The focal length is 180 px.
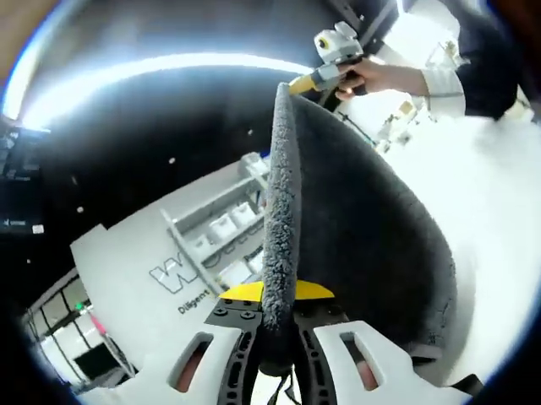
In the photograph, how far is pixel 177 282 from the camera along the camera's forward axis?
6.810 ft

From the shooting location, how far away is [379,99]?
4.312 meters

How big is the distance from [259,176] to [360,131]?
165.0cm

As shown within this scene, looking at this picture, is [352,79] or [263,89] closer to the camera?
[352,79]

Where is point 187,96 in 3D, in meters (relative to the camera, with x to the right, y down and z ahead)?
(-1.068, -1.307, 1.750)

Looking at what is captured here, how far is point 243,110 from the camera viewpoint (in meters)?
2.746

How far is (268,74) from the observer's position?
2446mm

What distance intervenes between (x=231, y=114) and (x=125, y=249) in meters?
2.671

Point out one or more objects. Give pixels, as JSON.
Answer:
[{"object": "white table", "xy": [499, 211]}, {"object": "dark grey towel", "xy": [355, 219]}]

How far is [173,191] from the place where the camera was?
9.216ft

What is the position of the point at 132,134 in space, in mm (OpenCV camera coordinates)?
(-1642, -787, 1490)

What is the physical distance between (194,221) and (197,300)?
3.800 ft

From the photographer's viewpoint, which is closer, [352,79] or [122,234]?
[352,79]

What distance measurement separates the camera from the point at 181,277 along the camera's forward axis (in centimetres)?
214.3

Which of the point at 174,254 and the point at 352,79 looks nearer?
the point at 352,79

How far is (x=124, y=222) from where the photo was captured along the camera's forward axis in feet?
6.832

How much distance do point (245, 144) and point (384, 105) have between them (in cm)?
457.5

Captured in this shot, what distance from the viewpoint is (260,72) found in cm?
229.1
